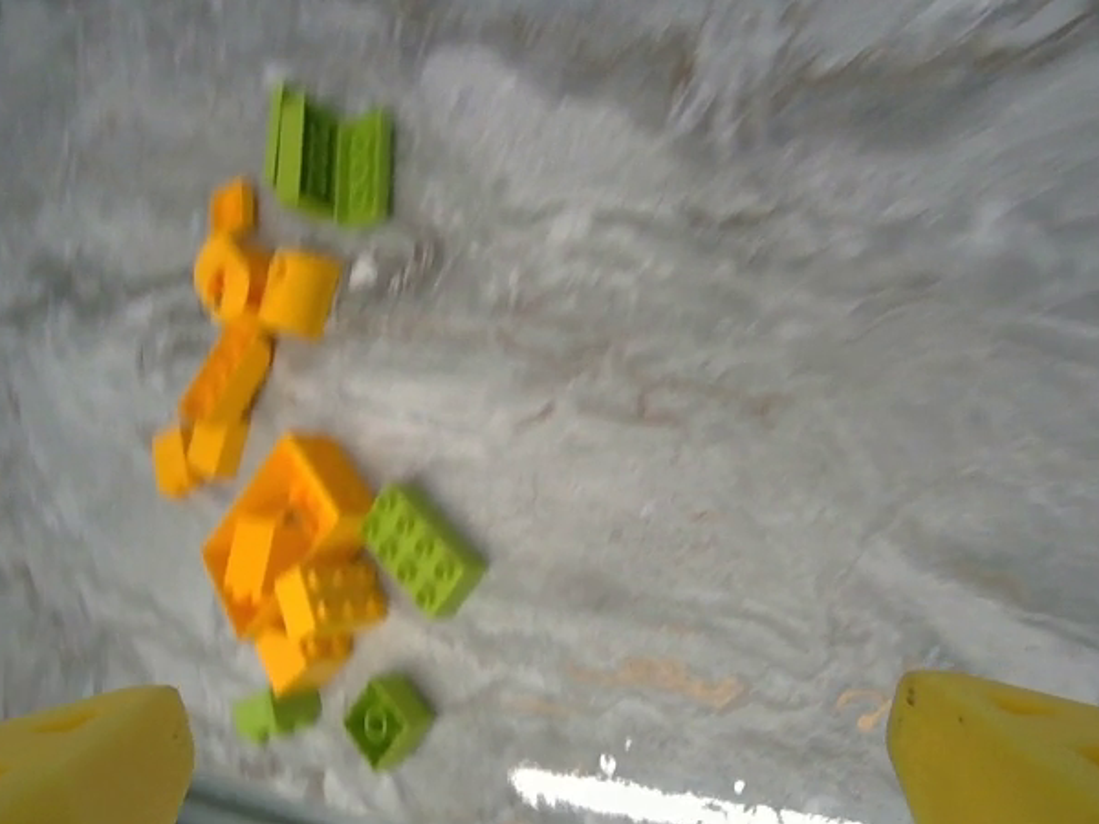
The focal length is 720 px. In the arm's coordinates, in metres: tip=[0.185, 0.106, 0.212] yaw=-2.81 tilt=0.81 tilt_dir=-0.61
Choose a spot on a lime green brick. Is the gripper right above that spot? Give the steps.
Lime green brick: pixel (266, 715)
Going straight down, the gripper lands at: (828, 619)
Gap right in the image ≈ -0.267 m
Gap up in the image ≈ -0.049 m
Image right, in the arm's axes = (cos(yaw), sin(yaw)) = (cos(-2.81), sin(-2.81)) = (-0.946, -0.326)
Image up, in the arm's axes = (-sin(yaw), cos(yaw)) = (0.326, -0.946)
Move = gap right · image right + gap up · image up = -0.267 · (-0.946, -0.326) + (-0.049) · (0.326, -0.946) = (0.237, 0.133) m
Target = tip + move = (0.185, 0.106) + (0.237, 0.133) = (0.422, 0.239) m
Length of the move = √(0.237² + 0.133²) = 0.272 m
Lined up (within 0.02 m)? 0.272 ≥ 0.02, so no
